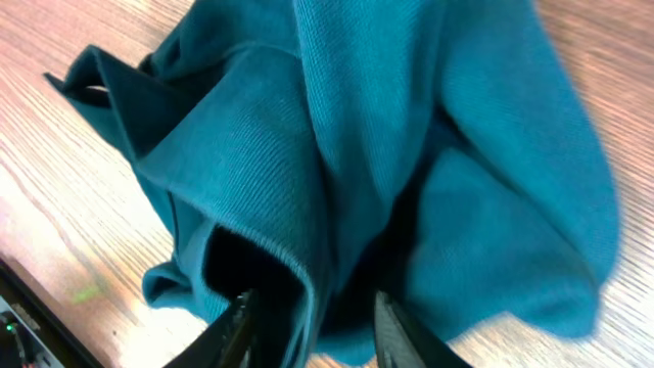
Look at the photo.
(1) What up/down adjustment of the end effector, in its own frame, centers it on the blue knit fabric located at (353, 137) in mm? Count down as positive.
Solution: -41
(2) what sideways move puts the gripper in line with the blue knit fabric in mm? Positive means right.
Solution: 9
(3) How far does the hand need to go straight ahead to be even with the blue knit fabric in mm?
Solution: 28
